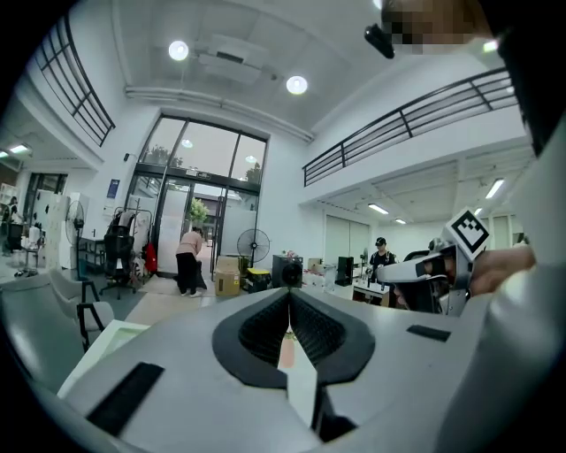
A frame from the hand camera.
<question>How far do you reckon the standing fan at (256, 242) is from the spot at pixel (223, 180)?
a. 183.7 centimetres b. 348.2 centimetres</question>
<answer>a</answer>
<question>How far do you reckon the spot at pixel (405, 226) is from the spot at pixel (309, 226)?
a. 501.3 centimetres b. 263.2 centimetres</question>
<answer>a</answer>
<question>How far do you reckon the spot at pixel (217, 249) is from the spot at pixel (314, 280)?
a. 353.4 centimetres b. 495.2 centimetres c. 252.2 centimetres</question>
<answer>c</answer>
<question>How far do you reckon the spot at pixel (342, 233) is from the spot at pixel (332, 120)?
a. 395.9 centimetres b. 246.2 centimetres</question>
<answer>a</answer>
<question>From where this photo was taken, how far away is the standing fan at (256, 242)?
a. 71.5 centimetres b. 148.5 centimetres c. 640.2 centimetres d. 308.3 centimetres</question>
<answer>d</answer>
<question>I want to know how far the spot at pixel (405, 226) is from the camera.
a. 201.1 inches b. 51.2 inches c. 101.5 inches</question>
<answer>a</answer>
